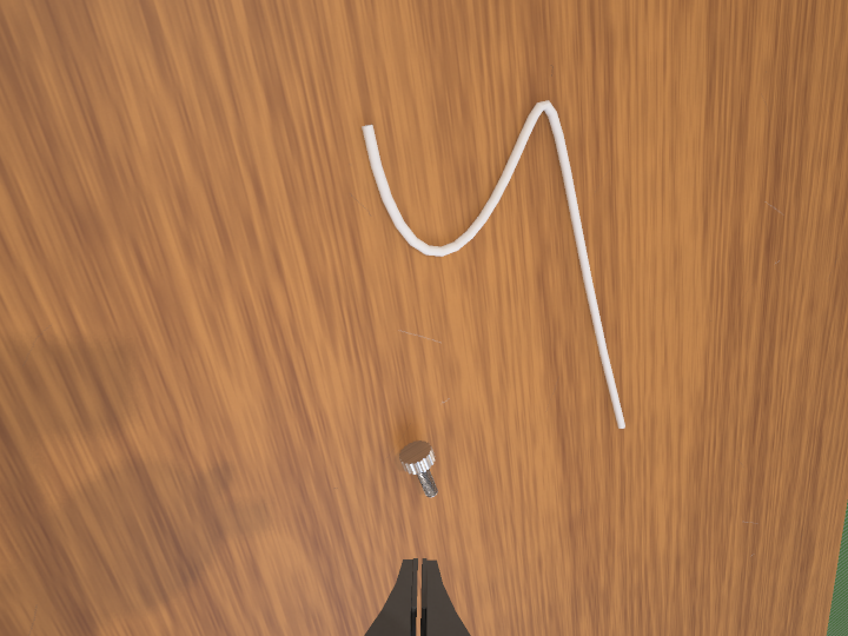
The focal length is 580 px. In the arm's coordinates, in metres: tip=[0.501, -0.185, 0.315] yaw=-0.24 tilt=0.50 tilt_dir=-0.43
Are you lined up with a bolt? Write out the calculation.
Bolt: at (419, 464)
Going straight down, the gripper lands at: (232, 310)
Offset right in the image ~ 0.112 m
Offset up in the image ~ -0.117 m
Image right, in the arm's axes = (cos(yaw), sin(yaw)) = (cos(-0.24), sin(-0.24)) = (0.971, -0.238)
Image up, in the arm's axes = (-sin(yaw), cos(yaw)) = (0.238, 0.971)
Move = offset right * image right + offset up * image up = 0.112 * (0.971, -0.238) + (-0.117) * (0.238, 0.971) = (0.081, -0.140) m
Target = tip + move = (0.501, -0.185) + (0.081, -0.140) = (0.582, -0.325) m
Length of the move = sqrt(0.081**2 + (-0.140)**2) = 0.162 m
Lined up (within 0.02 m)? 0.162 >= 0.02, so no
